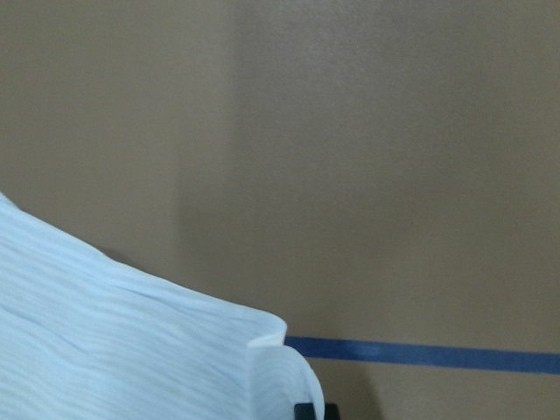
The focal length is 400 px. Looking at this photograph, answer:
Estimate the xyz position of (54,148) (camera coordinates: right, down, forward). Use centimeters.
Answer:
(-11.5, -3.1, 20.6)

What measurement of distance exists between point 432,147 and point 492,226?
0.046 metres

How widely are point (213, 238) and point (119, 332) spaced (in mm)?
64

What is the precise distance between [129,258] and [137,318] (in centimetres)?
3.0

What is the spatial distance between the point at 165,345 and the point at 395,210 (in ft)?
0.419

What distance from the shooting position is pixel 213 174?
19.9 centimetres

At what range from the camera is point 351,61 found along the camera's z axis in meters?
0.192

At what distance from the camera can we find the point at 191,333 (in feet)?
0.639

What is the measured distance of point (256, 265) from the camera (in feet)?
0.650

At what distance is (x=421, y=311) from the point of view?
0.630ft

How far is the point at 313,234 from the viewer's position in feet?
0.641

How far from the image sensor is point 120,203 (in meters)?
0.203

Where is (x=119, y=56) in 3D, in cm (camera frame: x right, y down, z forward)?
(-8.1, -7.6, 20.1)

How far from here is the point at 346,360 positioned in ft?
0.643

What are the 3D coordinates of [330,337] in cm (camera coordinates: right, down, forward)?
(2.4, 6.2, 19.6)

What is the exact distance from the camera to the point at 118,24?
0.201 m

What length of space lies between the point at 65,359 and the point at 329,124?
17.3 cm

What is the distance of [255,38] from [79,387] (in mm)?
190
